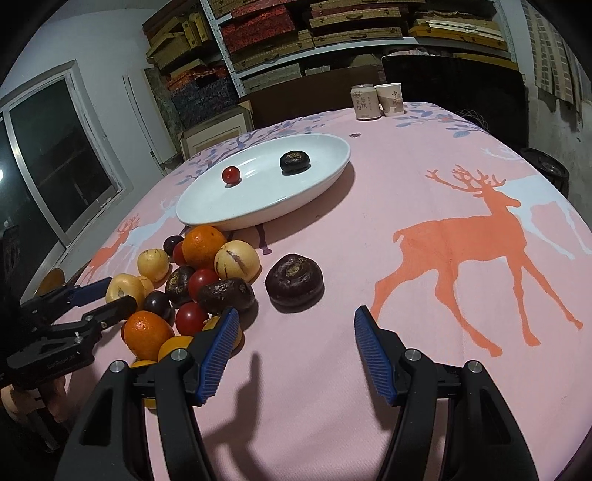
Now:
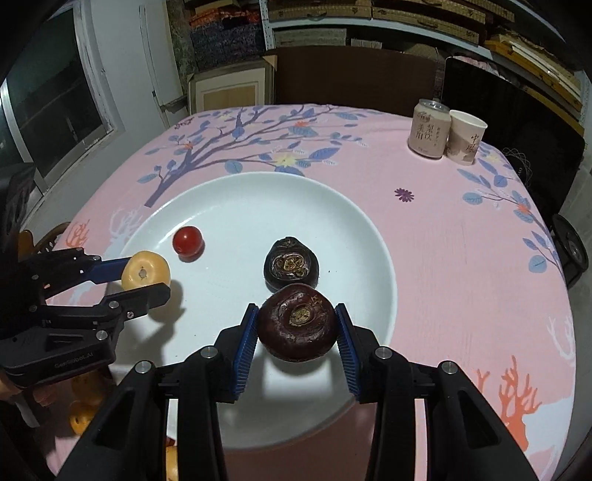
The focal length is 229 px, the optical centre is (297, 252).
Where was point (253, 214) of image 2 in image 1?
[267, 161]
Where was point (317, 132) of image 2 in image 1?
[295, 130]
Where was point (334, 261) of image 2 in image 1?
[317, 158]
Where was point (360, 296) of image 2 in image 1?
[334, 159]
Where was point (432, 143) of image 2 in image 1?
[369, 109]
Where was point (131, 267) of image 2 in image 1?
moved
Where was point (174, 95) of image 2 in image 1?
[170, 153]
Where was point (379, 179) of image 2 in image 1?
[338, 134]
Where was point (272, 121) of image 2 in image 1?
[263, 135]
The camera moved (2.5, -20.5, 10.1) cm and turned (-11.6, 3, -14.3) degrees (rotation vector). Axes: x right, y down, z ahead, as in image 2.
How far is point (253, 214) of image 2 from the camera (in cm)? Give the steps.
In image 1: (267, 161)
Lens distortion: too large to triangulate
Estimated depth ~ 23.6 cm
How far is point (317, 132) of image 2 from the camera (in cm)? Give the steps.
In image 1: (295, 130)
Lens distortion: too large to triangulate
Estimated depth ~ 36.8 cm
